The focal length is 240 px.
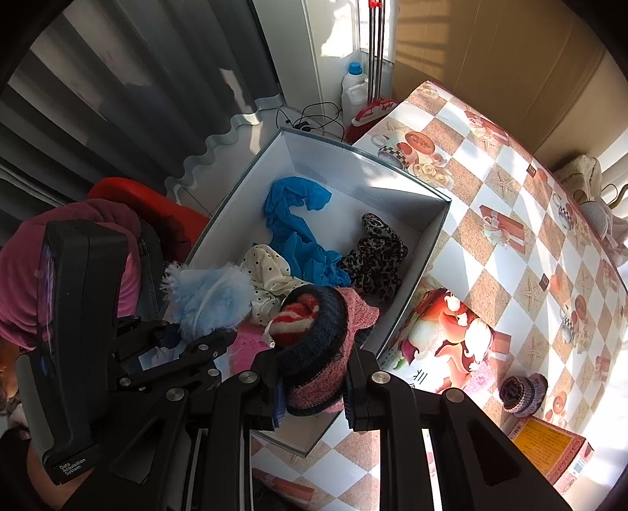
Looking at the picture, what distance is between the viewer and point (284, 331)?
0.096m

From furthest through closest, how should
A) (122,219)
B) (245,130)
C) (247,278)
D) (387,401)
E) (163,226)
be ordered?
(245,130) → (163,226) → (122,219) → (247,278) → (387,401)

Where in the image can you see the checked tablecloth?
(530, 220)

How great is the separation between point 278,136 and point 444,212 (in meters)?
0.194

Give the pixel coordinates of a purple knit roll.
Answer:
(522,392)

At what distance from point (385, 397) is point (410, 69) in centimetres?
96.8

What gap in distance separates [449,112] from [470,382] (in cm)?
43.5

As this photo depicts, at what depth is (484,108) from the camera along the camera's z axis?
1.414 ft

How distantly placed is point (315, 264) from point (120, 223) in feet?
1.682

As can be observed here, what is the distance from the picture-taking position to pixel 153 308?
450 millimetres

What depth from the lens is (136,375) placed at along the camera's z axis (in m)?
0.096

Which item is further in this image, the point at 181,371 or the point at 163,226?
the point at 163,226

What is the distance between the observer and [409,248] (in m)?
0.288

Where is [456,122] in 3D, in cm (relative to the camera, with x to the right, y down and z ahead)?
(24.7, -25.9, 31.8)

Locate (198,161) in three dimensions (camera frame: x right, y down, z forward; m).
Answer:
(-0.567, -0.517, 0.989)

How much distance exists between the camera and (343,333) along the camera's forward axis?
8.8 cm

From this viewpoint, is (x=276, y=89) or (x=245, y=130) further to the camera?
(x=245, y=130)

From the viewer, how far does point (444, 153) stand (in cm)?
31.1

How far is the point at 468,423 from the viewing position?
5.2cm

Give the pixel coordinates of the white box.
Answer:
(411, 268)
